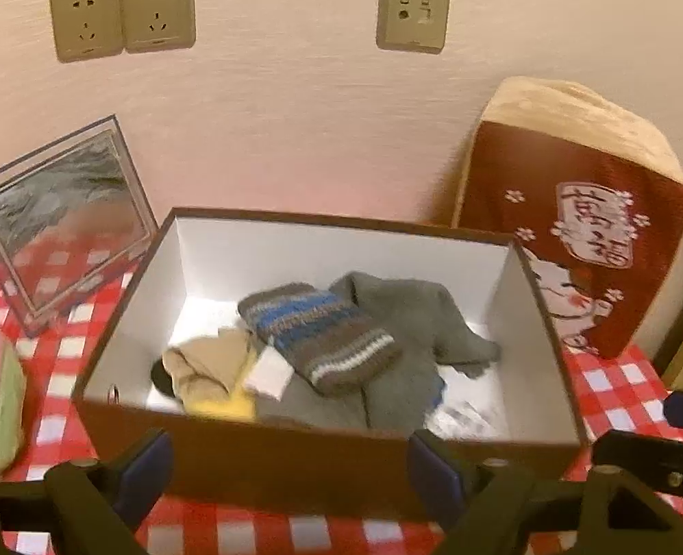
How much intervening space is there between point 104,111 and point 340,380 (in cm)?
44.0

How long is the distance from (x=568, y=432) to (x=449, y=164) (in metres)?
0.449

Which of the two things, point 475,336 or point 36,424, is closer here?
point 36,424

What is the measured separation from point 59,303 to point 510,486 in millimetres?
536

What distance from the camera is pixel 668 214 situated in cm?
41.5

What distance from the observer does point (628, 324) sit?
49.0 centimetres

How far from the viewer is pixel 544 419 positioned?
36.8cm

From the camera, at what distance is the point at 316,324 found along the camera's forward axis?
44.7cm

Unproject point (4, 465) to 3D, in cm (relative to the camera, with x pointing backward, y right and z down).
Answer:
(-32.9, -27.2, 15.0)

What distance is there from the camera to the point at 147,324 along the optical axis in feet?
1.421

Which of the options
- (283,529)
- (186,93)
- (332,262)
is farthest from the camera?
(186,93)

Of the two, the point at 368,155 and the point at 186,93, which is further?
the point at 368,155

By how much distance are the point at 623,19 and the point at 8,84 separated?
825 mm

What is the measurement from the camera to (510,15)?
569 millimetres

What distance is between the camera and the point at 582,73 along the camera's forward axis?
0.626 m

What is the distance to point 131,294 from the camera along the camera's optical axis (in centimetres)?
39.1

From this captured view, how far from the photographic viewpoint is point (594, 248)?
0.469 meters

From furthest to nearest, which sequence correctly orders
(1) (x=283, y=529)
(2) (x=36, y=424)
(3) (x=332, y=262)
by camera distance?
(3) (x=332, y=262) → (2) (x=36, y=424) → (1) (x=283, y=529)

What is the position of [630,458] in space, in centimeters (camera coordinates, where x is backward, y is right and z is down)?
(-15.6, 10.7, 6.2)

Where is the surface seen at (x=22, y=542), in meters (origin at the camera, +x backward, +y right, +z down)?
(-0.296, -0.240, 0.201)

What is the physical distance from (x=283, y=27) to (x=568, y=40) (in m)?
0.379

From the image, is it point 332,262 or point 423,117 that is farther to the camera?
point 423,117

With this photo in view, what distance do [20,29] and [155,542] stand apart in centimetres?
57.8
